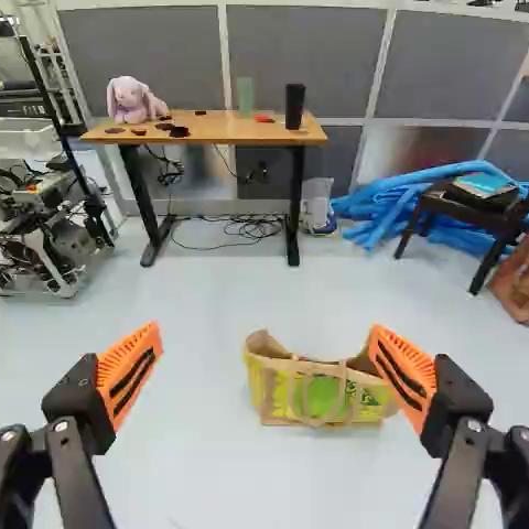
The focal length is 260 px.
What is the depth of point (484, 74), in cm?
140.8
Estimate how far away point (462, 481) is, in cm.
8.5
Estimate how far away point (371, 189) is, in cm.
170.7
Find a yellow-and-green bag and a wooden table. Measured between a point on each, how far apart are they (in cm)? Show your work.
Yellow-and-green bag: at (314, 392), depth ~ 81.4 cm
Wooden table: at (217, 133), depth ~ 111.6 cm
Difference across the image ~ 102.7 cm
Depth difference = 111.6 - 81.4 = 30.2 cm
Straight-line distance = sqrt(difference across the image**2 + depth difference**2) = sqrt(102.7**2 + 30.2**2) = 107.0 cm
